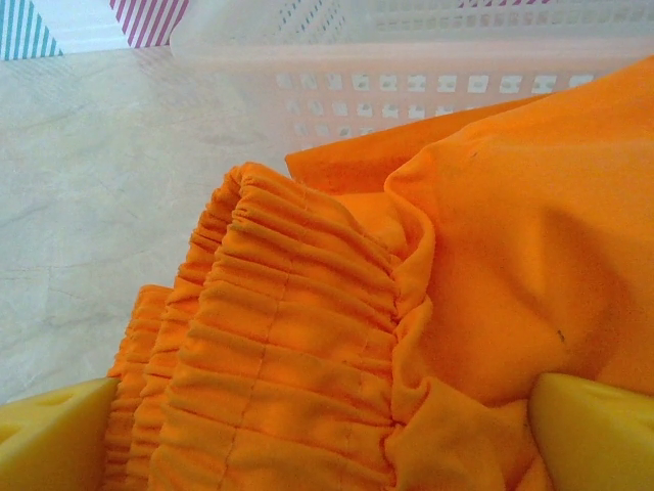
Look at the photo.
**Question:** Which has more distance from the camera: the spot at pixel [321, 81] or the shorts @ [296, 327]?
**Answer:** Probably the spot at pixel [321, 81].

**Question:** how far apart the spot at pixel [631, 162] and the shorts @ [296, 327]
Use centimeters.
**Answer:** I'd say 8.2 cm.

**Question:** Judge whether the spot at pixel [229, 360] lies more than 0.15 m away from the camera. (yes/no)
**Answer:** no

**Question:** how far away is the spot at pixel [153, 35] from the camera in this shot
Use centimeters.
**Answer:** Its depth is about 43.2 cm.

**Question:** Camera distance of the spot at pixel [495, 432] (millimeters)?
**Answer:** Its depth is about 80 mm.

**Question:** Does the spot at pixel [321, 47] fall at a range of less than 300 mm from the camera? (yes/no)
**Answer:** yes

